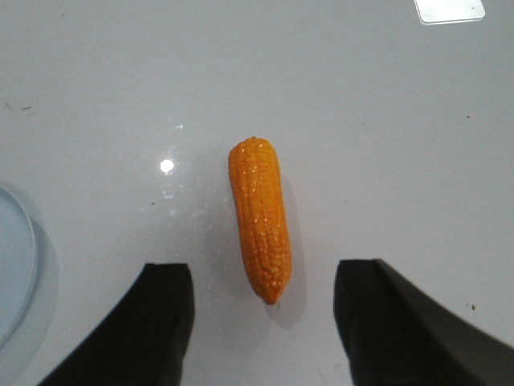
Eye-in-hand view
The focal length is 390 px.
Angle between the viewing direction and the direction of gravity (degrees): 24
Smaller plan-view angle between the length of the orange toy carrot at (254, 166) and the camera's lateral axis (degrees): 80
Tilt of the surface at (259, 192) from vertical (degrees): 85
